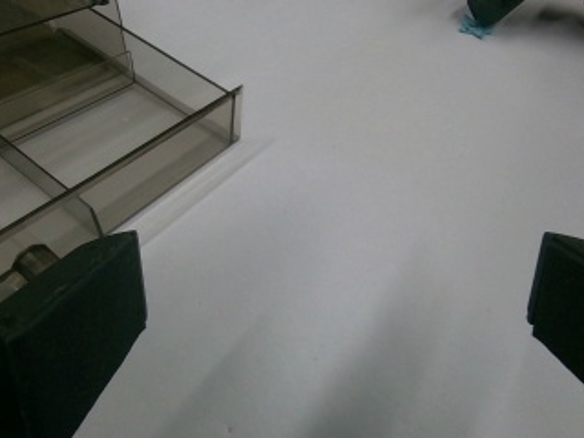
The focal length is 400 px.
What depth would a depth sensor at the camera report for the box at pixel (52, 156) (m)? 0.173 m
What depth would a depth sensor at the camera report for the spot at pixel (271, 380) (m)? 0.127 m
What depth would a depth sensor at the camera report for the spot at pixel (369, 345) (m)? 0.138 m
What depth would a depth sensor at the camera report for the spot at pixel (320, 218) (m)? 0.171 m
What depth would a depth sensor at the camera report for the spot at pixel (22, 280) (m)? 0.122 m
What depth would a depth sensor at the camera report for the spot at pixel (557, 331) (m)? 0.077 m
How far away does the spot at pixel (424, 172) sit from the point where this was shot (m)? 0.198 m
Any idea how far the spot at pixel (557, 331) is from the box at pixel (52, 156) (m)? 0.191 m
